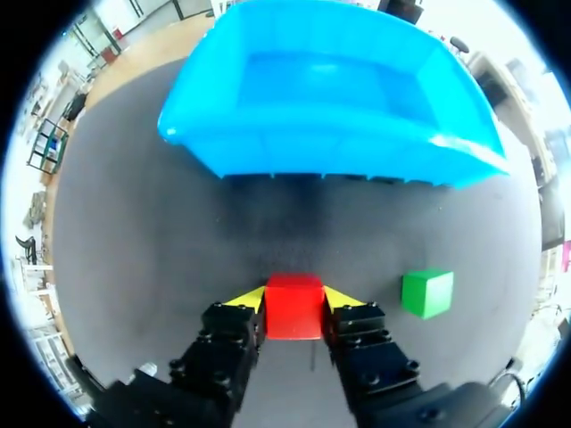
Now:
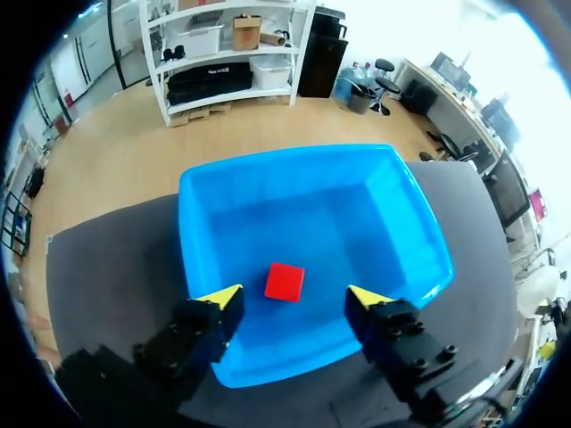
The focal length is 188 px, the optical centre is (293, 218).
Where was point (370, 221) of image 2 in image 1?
[419, 106]
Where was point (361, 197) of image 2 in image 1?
[412, 86]
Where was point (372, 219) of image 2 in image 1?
[421, 106]
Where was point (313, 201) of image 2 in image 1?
[360, 68]
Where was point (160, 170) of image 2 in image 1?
hidden
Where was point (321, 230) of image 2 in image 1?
[364, 88]
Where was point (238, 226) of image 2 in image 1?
[277, 65]
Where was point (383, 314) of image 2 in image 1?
on the gripper
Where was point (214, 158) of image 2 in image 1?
hidden
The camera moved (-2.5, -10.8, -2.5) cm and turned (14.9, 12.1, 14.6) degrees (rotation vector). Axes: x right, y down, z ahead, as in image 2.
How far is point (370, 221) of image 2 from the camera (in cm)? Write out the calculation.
In image 1: (419, 106)
Lens distortion: too large to triangulate
Depth: about 22.1 cm
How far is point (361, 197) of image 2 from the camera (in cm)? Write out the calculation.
In image 1: (412, 86)
Lens distortion: too large to triangulate
Depth: about 23.4 cm
